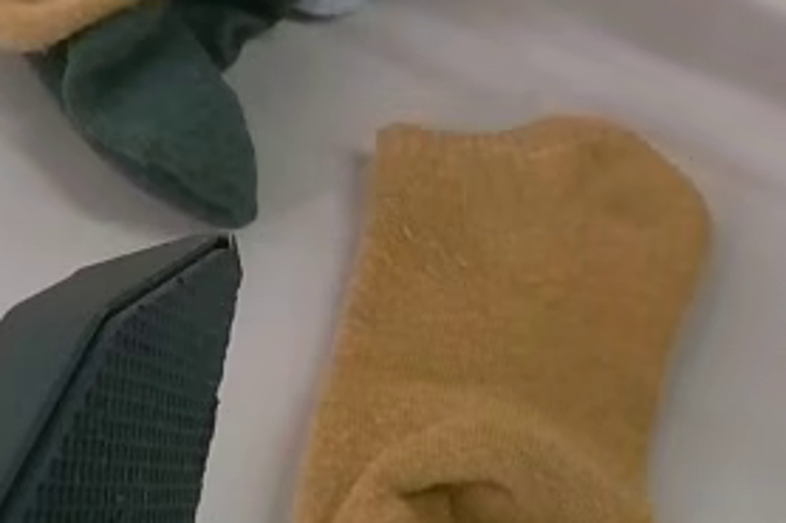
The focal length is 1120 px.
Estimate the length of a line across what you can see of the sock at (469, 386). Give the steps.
Actual size ≈ 7.5 cm
Opposite edges: (333, 363), (654, 417)
Size in pixels = √((654 − 333)² + (417 − 363)²) = 326 px
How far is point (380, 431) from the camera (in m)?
0.223
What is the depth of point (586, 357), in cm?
25.9
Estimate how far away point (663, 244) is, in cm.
29.8
